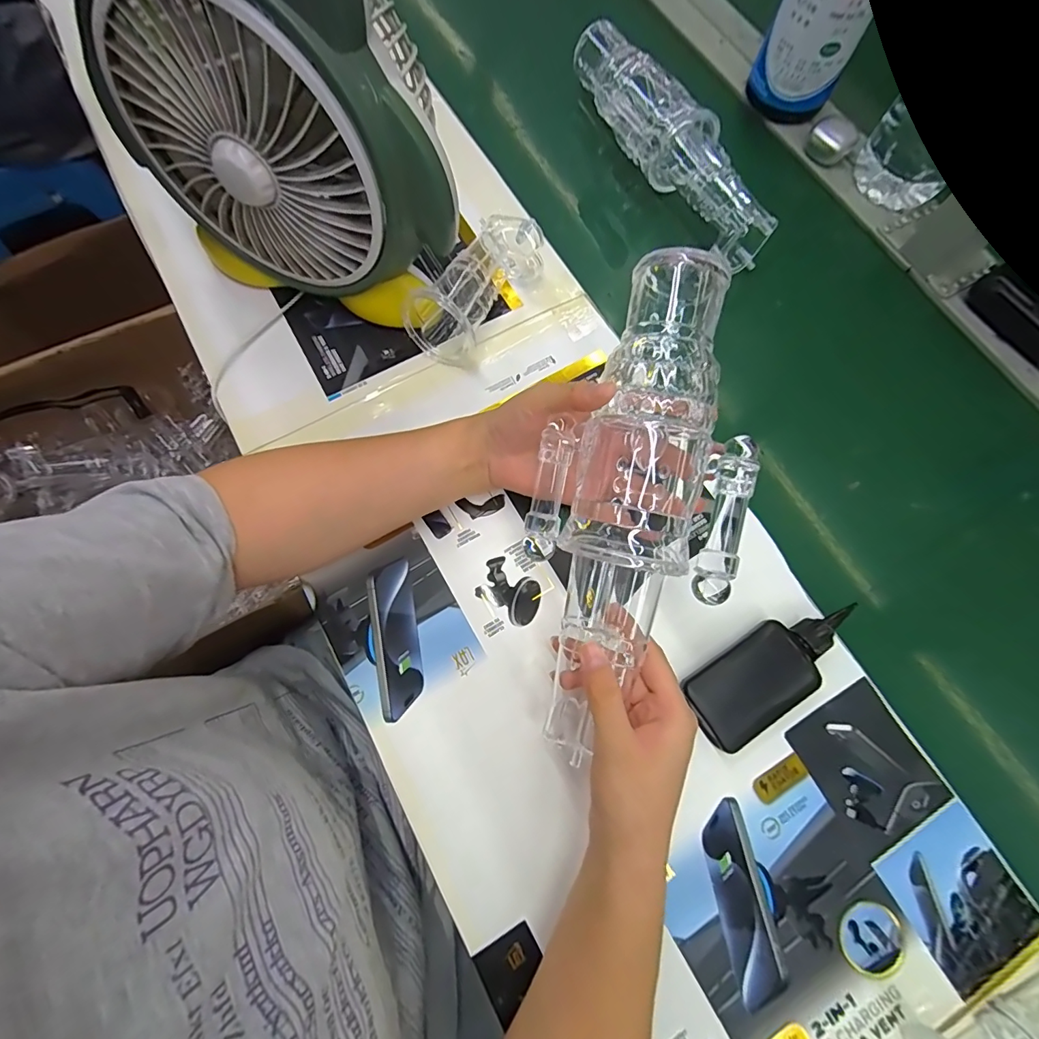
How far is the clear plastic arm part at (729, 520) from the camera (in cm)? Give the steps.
Edge pixels: (741, 435), (706, 604)
Actual size ≈ 10.0 cm
Size in pixels = √((741 − 706)² + (604 − 435)²) = 173 px
Focal length ≈ 470 px
Depth = focal length × actual size ÷ size in pixels = 470 × 10.0 ÷ 173 = 27.2 cm
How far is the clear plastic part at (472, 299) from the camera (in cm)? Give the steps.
Edge pixels: (532, 220), (423, 352)
Actual size ≈ 14.6 cm
Size in pixels = √((532 − 423)² + (352 − 220)²) = 171 px
Depth = focal length × actual size ÷ size in pixels = 470 × 14.6 ÷ 171 = 40.1 cm
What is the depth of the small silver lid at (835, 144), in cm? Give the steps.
Edge pixels: (809, 159), (851, 122)
Actual size ≈ 5.8 cm
Size in pixels = √((851 − 809)² + (159 − 122)²) = 56 px
Depth = focal length × actual size ÷ size in pixels = 470 × 5.8 ÷ 56 = 48.7 cm
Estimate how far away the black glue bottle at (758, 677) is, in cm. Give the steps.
Edge pixels: (700, 725), (856, 603)
Actual size ≈ 14.5 cm
Size in pixels = √((856 − 700)² + (725 − 603)²) = 198 px
Depth = focal length × actual size ÷ size in pixels = 470 × 14.5 ÷ 198 = 34.4 cm
